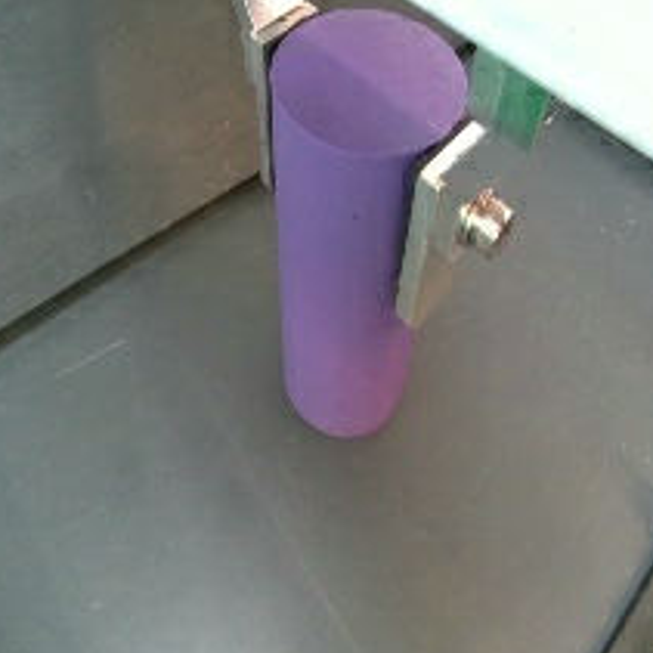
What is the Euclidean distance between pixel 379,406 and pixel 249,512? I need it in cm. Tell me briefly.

The direct distance between pixel 379,406 and pixel 249,512 works out to 5.4 centimeters.

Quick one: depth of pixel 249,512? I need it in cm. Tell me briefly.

Pixel 249,512 sits 17.2 centimeters from the camera.

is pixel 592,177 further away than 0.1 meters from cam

Yes

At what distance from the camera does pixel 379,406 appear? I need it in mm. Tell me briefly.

In camera coordinates, pixel 379,406 has a depth of 175 millimeters.

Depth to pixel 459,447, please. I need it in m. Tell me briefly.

Looking through the camera, pixel 459,447 is about 0.185 meters away.

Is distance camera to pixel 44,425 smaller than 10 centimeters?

No

